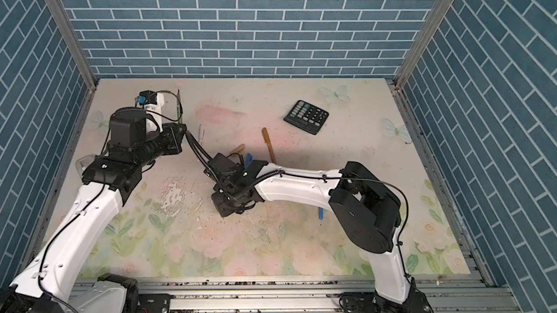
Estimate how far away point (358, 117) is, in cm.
113.6
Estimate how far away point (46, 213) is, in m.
0.958
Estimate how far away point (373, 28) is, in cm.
109.8
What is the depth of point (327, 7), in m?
1.032
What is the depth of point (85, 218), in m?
0.484
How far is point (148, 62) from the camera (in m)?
1.205
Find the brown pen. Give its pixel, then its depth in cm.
(265, 135), 107.2 cm
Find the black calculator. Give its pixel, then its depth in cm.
(309, 117), 110.2 cm
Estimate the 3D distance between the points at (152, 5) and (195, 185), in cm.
57.8
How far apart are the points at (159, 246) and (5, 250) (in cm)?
37.1
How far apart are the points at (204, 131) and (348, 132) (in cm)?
49.0
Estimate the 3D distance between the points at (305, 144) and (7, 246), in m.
0.870
